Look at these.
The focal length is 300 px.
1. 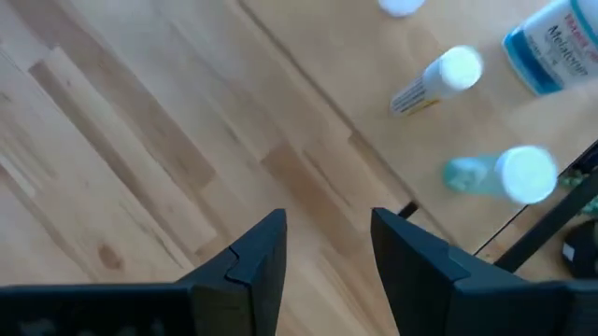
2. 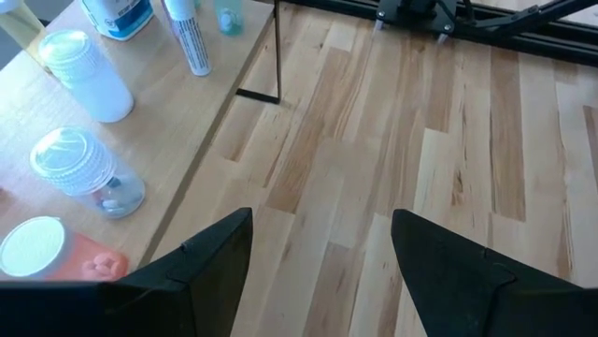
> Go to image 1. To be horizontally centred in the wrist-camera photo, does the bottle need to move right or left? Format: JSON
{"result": "left"}
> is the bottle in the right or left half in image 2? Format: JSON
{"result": "left"}
